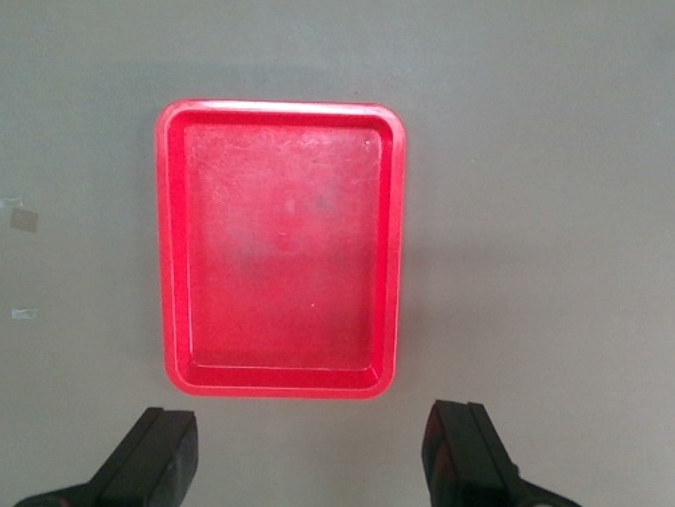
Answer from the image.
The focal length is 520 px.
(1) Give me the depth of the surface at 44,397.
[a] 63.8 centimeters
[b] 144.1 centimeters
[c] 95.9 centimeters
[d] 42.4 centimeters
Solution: [a]
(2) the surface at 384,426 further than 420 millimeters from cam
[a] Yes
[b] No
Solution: [a]
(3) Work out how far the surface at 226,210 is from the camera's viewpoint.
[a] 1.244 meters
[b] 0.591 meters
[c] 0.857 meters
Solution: [b]
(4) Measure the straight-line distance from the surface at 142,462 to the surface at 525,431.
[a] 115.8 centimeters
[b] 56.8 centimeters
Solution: [b]
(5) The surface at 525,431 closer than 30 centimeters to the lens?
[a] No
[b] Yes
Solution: [a]
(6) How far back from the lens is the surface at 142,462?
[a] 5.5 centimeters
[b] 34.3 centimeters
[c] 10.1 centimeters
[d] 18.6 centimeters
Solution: [d]
